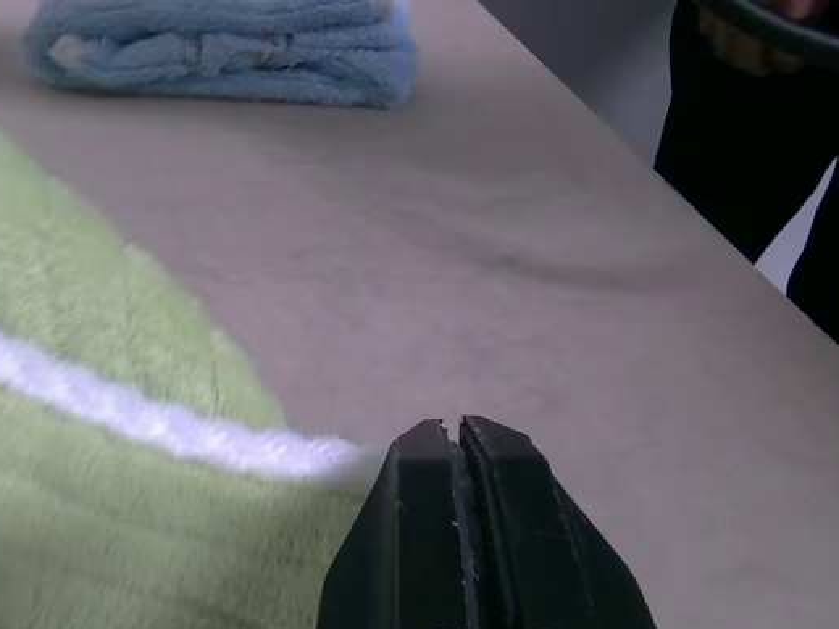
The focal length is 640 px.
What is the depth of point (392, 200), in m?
0.21
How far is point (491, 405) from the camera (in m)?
0.15
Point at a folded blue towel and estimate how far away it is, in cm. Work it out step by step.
Location: (228, 47)
Edges: (25, 54), (417, 54)
Span in the image = 417 − 25 = 392 px
Real span ≈ 15.4 cm
Distance from the camera = focal length × real span ÷ span in the image = 640 × 15.4 ÷ 392 = 25.1 cm
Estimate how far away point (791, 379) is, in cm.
16.7
